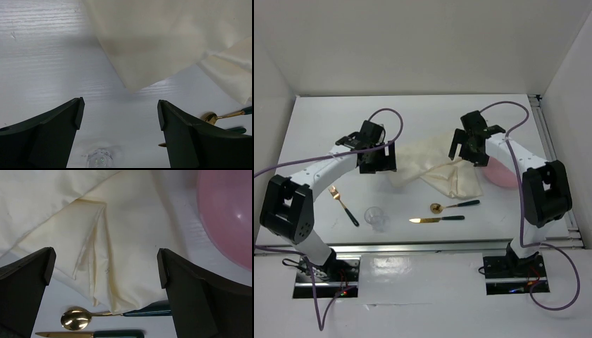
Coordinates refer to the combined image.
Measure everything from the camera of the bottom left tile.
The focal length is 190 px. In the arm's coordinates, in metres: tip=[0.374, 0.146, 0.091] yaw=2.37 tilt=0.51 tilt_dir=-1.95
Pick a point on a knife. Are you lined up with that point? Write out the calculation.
Knife: at (93, 335)
Where the gripper would land: (121, 220)
Error right in the image ≈ -0.042 m
Error up in the image ≈ -0.205 m
Image right, in the arm's axes = (cos(yaw), sin(yaw)) = (cos(2.37), sin(2.37)) = (-0.717, 0.697)
Image up, in the arm's axes = (-sin(yaw), cos(yaw)) = (-0.697, -0.717)
Move = error right × image right + error up × image up = -0.042 × (-0.717, 0.697) + (-0.205) × (-0.697, -0.717) = (0.173, 0.118) m
New position = tip + move = (0.374, 0.146) + (0.173, 0.118) = (0.547, 0.264) m
Distance to move = √(0.173² + 0.118²) = 0.209 m
Lined up (within 0.02 m)? 0.209 ≥ 0.02, so no
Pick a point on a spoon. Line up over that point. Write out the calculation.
Spoon: at (77, 317)
Where the gripper would land: (121, 220)
Error right in the image ≈ -0.064 m
Error up in the image ≈ -0.163 m
Image right, in the arm's axes = (cos(yaw), sin(yaw)) = (cos(2.37), sin(2.37)) = (-0.717, 0.697)
Image up, in the arm's axes = (-sin(yaw), cos(yaw)) = (-0.697, -0.717)
Move = error right × image right + error up × image up = -0.064 × (-0.717, 0.697) + (-0.163) × (-0.697, -0.717) = (0.159, 0.072) m
New position = tip + move = (0.374, 0.146) + (0.159, 0.072) = (0.533, 0.218) m
Distance to move = √(0.159² + 0.072²) = 0.175 m
Lined up before moving (within 0.02 m)? 0.175 ≥ 0.02, so no
